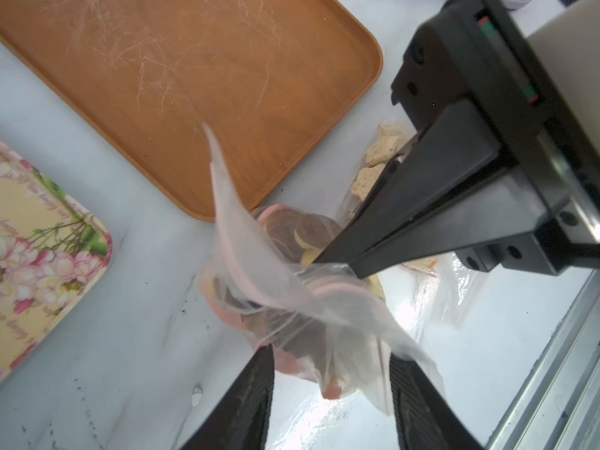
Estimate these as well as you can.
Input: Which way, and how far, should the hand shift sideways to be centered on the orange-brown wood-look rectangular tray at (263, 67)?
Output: Approximately 60 mm left.
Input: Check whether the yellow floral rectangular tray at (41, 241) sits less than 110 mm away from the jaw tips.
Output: no
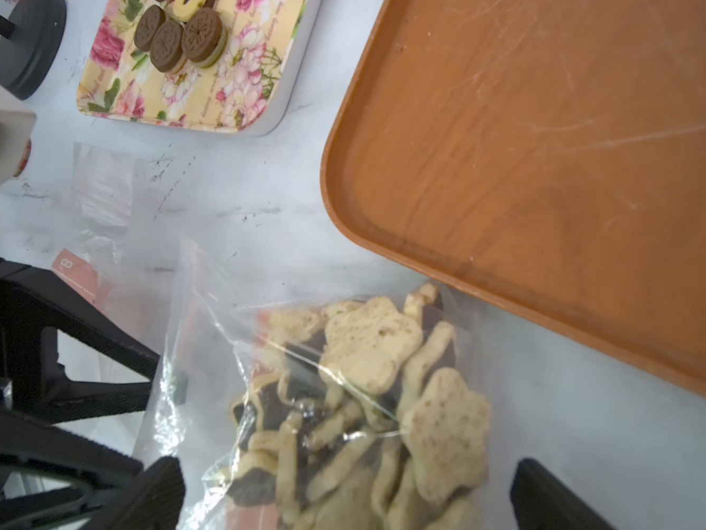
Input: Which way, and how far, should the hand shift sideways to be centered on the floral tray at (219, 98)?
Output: Approximately 78 mm left.
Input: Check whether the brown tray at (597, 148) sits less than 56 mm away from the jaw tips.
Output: no
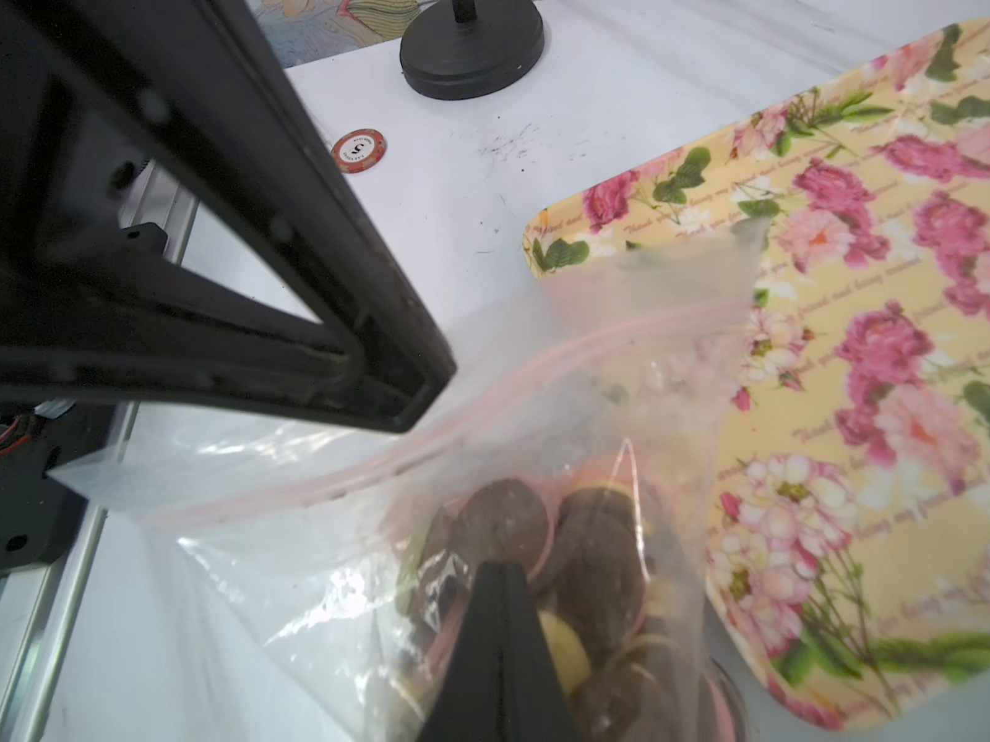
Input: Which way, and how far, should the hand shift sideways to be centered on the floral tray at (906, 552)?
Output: Approximately 134 mm right.
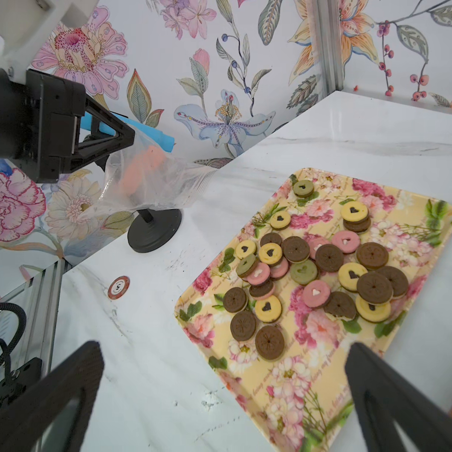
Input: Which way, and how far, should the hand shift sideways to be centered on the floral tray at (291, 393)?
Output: Approximately 61 mm right.
